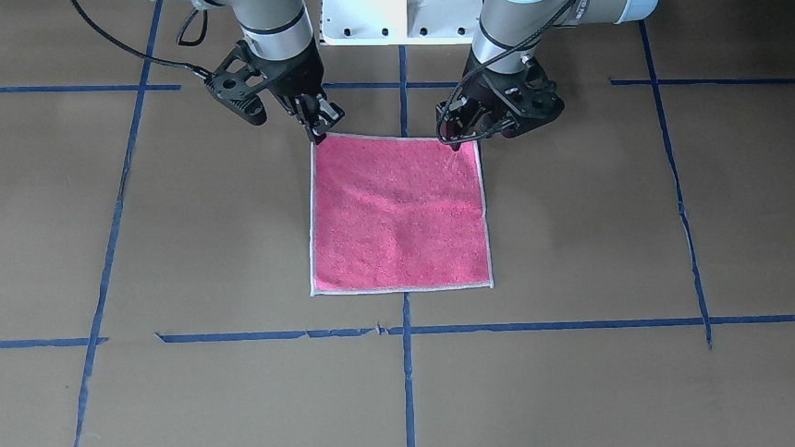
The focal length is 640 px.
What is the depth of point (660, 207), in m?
0.927
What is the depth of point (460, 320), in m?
0.844
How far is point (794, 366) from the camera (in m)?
0.842
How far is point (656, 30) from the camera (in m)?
1.064
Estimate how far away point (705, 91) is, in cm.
101.9
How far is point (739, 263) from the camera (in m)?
0.894
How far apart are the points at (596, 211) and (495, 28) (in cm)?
32.8
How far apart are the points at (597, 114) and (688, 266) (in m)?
0.275
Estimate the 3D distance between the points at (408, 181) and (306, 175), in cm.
14.7
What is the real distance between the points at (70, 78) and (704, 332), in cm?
100.0
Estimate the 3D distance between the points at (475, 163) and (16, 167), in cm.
65.3
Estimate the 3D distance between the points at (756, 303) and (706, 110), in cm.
32.5
